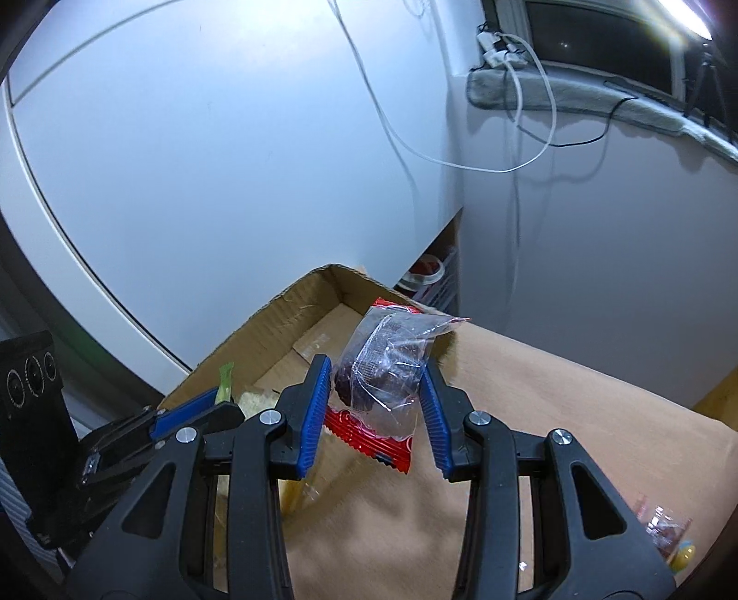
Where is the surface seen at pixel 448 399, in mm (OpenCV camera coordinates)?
(25, 35, 87)

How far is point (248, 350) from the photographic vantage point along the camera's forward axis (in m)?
0.27

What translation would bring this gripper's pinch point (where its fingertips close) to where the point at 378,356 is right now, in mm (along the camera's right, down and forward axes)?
(2, -10, -16)

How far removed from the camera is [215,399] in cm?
13.8

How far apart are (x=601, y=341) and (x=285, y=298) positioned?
2.543 feet

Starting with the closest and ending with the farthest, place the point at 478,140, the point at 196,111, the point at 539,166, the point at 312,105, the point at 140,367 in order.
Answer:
the point at 196,111, the point at 140,367, the point at 312,105, the point at 539,166, the point at 478,140

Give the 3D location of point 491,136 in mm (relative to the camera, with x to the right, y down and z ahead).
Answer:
(241, -311, 472)

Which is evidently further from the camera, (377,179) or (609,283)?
(609,283)

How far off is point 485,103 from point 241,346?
0.56m

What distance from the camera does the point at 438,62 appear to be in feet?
1.28

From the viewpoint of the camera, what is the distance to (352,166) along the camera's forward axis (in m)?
0.35

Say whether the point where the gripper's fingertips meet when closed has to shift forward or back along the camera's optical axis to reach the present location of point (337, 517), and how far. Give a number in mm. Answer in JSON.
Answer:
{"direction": "forward", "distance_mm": 43}

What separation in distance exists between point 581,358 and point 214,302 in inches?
35.45

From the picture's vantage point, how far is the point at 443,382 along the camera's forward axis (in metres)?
0.10

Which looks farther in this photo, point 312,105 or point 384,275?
point 384,275

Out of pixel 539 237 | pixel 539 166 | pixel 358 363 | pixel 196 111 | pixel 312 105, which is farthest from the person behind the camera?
pixel 539 237

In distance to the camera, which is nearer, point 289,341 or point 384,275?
point 289,341

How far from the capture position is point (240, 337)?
0.26 m

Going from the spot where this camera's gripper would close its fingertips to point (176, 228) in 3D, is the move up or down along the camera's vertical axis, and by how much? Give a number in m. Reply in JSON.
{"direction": "up", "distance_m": 0.093}

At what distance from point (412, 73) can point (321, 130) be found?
0.22 meters

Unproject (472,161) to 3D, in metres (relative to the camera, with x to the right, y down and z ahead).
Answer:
(0.217, -0.282, 0.542)

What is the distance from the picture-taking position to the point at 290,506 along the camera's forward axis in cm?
16.6

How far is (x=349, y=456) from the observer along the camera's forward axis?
0.675 ft

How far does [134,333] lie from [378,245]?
14.31 inches

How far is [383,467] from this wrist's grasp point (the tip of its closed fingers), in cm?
12.5

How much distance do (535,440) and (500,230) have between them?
0.64 metres

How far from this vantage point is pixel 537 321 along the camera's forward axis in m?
0.71
